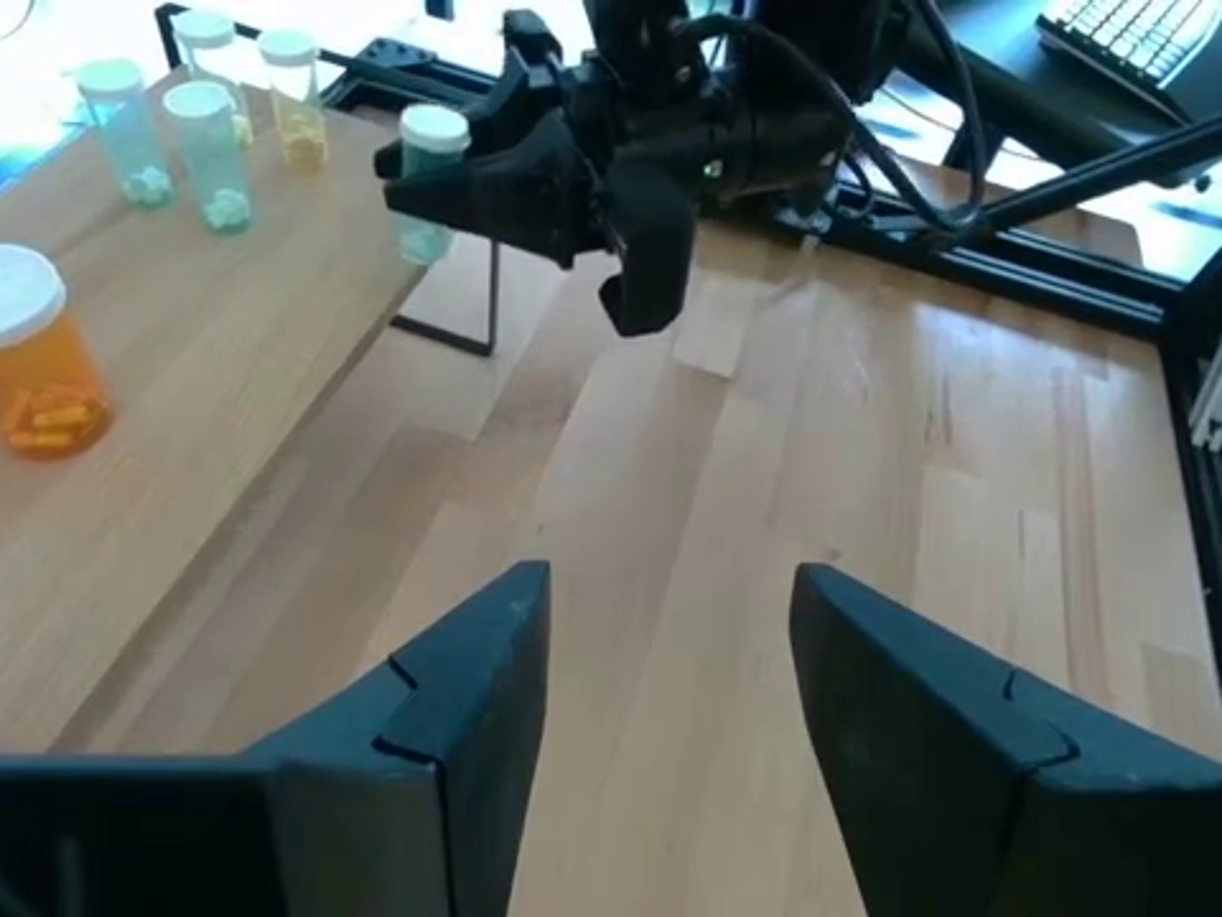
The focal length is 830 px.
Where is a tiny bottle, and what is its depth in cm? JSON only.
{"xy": [113, 77], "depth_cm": 33.7}
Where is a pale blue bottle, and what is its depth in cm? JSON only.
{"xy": [434, 131], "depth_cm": 33.4}
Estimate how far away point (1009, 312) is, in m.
0.672
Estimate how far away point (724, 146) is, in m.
0.358
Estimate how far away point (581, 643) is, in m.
0.447
